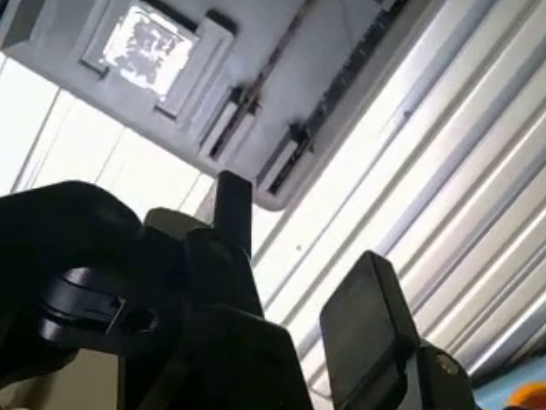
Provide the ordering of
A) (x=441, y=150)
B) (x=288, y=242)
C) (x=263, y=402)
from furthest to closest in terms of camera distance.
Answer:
(x=288, y=242)
(x=441, y=150)
(x=263, y=402)

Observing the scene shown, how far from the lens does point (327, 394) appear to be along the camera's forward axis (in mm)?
423

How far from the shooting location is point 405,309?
0.437 feet

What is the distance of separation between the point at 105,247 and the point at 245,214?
38 mm

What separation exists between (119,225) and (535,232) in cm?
32.9

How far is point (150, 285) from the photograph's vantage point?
0.10 meters

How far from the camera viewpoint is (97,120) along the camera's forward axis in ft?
1.19

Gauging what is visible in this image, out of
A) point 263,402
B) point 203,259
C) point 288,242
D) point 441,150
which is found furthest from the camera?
point 288,242

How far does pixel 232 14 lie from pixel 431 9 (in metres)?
0.10

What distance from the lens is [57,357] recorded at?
0.10 m

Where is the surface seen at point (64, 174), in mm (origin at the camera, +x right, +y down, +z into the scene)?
(-118, -17, 376)

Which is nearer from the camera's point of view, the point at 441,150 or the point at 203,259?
the point at 203,259

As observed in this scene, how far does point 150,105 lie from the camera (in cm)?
34.8

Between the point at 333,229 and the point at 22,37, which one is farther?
the point at 333,229

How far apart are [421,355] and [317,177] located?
0.855 ft

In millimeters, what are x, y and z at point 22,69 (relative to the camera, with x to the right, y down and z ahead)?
(-132, -71, 354)

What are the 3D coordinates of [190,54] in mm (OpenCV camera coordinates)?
(-40, -73, 331)

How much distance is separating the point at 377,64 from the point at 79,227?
0.27 m

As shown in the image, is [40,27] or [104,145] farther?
[104,145]

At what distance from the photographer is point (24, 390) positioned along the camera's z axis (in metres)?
0.54

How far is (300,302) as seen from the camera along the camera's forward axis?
40.5 centimetres

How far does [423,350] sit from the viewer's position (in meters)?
0.12

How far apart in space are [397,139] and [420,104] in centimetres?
2.2
